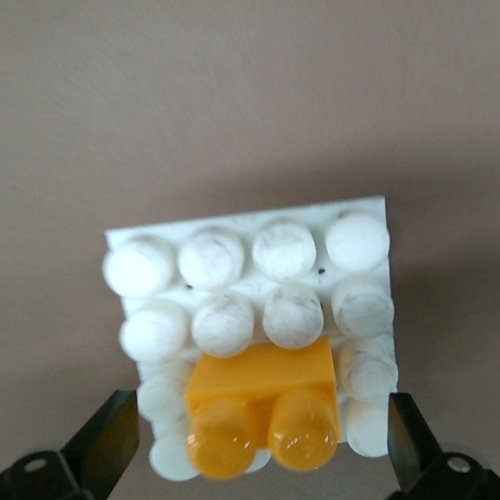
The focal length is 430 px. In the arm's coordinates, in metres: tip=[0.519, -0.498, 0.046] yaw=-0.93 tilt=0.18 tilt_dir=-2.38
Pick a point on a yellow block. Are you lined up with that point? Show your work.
Yellow block: pixel (262, 408)
Where the gripper would land: (265, 402)
Offset right in the image ≈ 0.000 m
Offset up in the image ≈ 0.006 m
Image right, in the arm's axes = (cos(yaw), sin(yaw)) = (cos(-0.93), sin(-0.93)) = (0.598, -0.802)
Image up, in the arm's axes = (-sin(yaw), cos(yaw)) = (0.802, 0.598)
Move = offset right × image right + offset up × image up = 0.000 × (0.598, -0.802) + 0.006 × (0.802, 0.598) = (0.005, 0.004) m
Goal = tip + move = (0.519, -0.498) + (0.005, 0.004) = (0.524, -0.494) m
Distance to move = √(0.005² + 0.004²) = 0.006 m
Lined up (within 0.02 m)? 0.006 < 0.02, so yes
